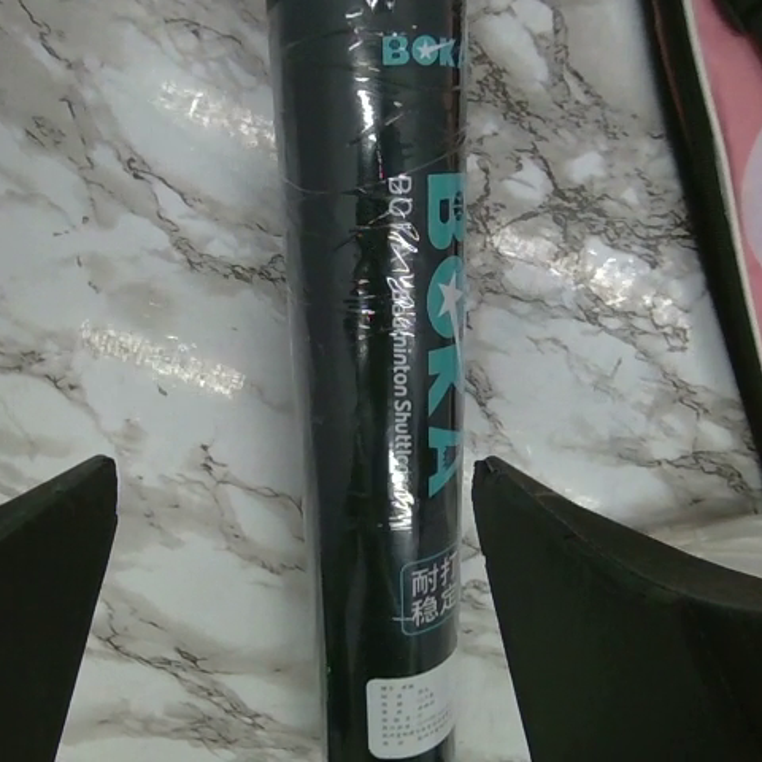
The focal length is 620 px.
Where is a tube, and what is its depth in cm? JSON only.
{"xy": [365, 70], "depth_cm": 18.4}
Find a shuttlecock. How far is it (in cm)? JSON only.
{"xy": [756, 543], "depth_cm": 26.6}
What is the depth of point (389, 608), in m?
0.244
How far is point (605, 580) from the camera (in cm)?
8.0
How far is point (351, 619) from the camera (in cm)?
25.0
